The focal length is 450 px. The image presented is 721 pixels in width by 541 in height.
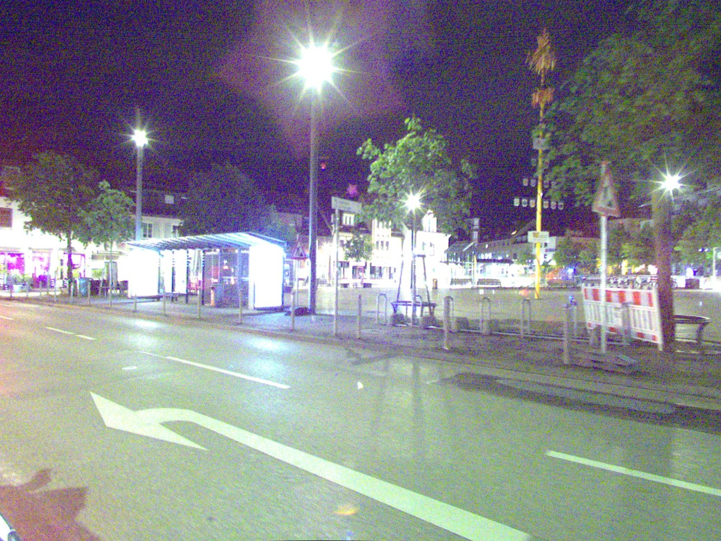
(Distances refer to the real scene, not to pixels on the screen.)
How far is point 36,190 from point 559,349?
27969 mm

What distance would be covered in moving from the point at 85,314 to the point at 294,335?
9918mm

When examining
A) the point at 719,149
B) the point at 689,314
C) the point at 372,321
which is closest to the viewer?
the point at 719,149

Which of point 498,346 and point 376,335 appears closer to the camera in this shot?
point 498,346

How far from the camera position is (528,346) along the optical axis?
861 centimetres

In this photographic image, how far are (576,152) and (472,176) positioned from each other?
123 inches

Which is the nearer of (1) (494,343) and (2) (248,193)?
(1) (494,343)

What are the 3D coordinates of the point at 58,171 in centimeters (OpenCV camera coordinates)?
(-1772, -568, 2513)

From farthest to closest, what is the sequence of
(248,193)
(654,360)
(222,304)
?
(248,193) → (222,304) → (654,360)

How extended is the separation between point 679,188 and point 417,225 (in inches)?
220

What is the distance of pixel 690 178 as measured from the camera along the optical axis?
9388 millimetres

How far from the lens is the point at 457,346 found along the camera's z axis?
861cm

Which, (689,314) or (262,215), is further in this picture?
(262,215)

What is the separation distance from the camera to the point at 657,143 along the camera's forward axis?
8751 mm

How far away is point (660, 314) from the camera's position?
826 centimetres

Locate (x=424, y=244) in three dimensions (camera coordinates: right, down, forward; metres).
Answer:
(8.87, -3.53, 63.68)

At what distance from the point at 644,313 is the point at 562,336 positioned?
60.3 inches

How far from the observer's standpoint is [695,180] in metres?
9.31

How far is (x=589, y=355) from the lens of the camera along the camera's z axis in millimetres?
6879

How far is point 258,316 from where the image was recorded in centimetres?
1418

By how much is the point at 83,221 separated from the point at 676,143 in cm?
2488

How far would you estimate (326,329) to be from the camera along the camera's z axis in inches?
436

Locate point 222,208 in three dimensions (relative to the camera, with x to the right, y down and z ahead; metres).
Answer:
(-9.84, -4.24, 31.30)
